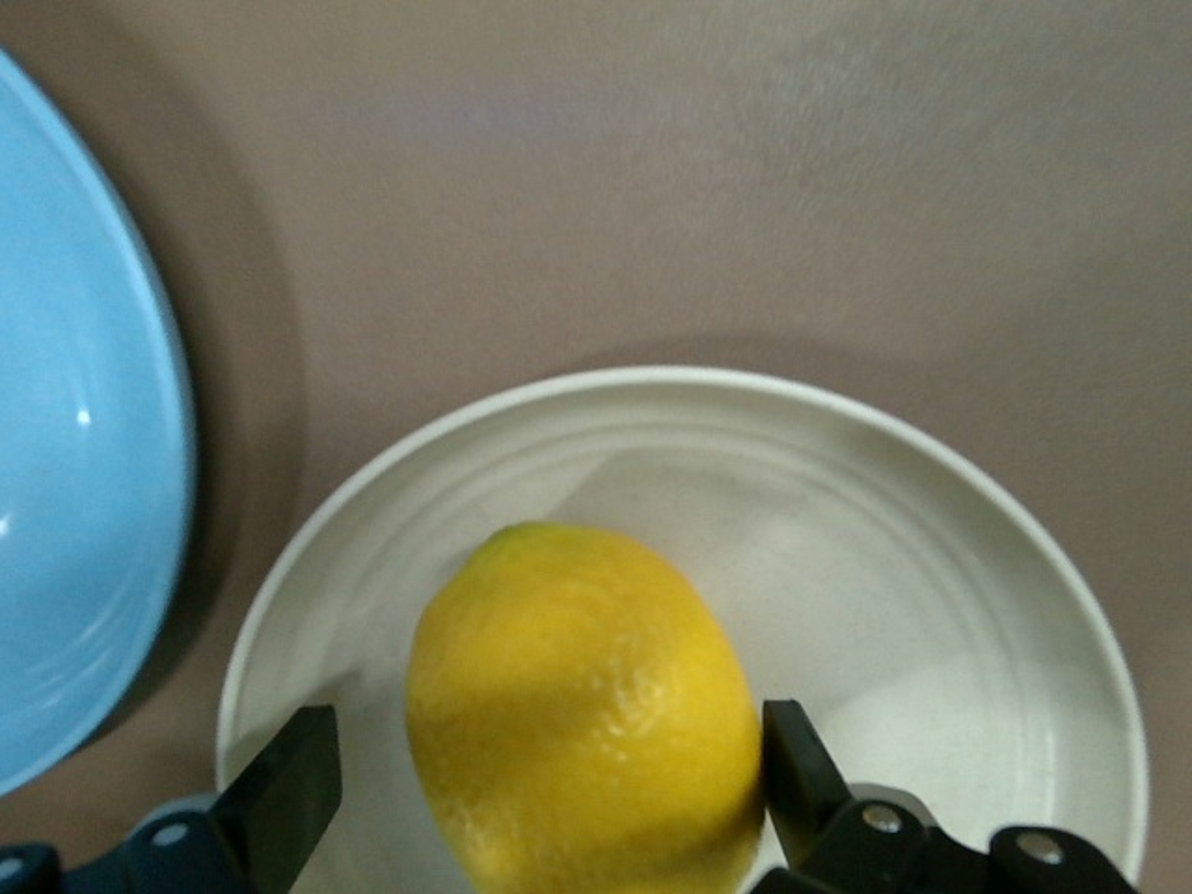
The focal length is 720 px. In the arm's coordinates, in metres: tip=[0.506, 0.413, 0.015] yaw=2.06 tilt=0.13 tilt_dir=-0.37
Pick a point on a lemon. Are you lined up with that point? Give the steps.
Lemon: pixel (585, 731)
Going straight down, the gripper lands at: (553, 712)
Offset right in the picture ≈ 0.011 m
Offset up in the picture ≈ 0.021 m (as if seen from straight overhead; perspective puts the point's pixel below the landing spot)
Picture right, in the arm's axes = (cos(yaw), sin(yaw)) = (cos(2.06), sin(2.06)) = (-0.470, 0.883)
Picture up, in the arm's axes = (-sin(yaw), cos(yaw)) = (-0.883, -0.470)
Move = offset right * picture right + offset up * picture up = 0.011 * (-0.470, 0.883) + 0.021 * (-0.883, -0.470) = (-0.024, 0.000) m
Goal = tip + move = (0.506, 0.413) + (-0.024, 0.000) = (0.482, 0.413) m
Distance to move = sqrt((-0.024)^2 + 0.000^2) = 0.024 m
Lined up (within 0.02 m)? 0.024 >= 0.02, so no
